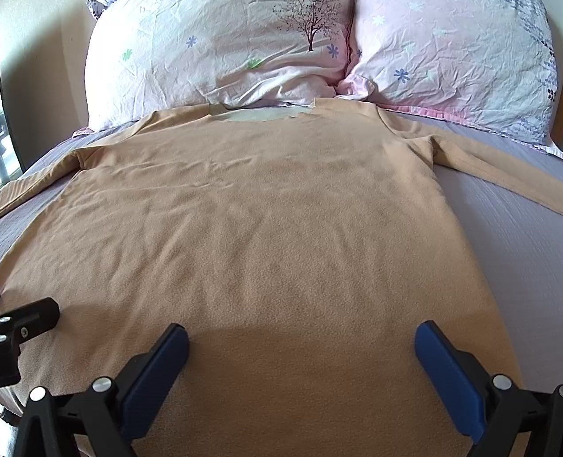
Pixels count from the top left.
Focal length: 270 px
Operator: Distance of the surface at 285,443 from the lens? (Unit: centimeters)
Robot: I'd say 7.6 cm.
Operator: Find out if the surface at 225,24 is farther than 20 cm from the camera
(yes/no)
Robot: Yes.
Operator: distance camera the surface at 267,228
(Unit: centimeters)
Robot: Depth: 17.0 cm.
Operator: Is the gap between the camera and the surface at 530,266 smaller than 5.8 cm? (yes/no)
Robot: No.
Operator: Depth of the surface at 397,243 from the viewer? (Unit: centimeters)
Robot: Approximately 15.3 cm.
Operator: Estimate the distance that separates the surface at 225,24 and the surface at 285,443. (Unit: centimeters)
Robot: Roughly 49.3 cm in a straight line.
Operator: Using depth, how far is the surface at 130,320 from the surface at 530,266? (Unit: centimeters)
Robot: It comes to 26.2 cm.
Operator: Distance from the surface at 267,228 to the surface at 397,243? (Unit: centimeters)
Robot: Best guess: 8.0 cm.
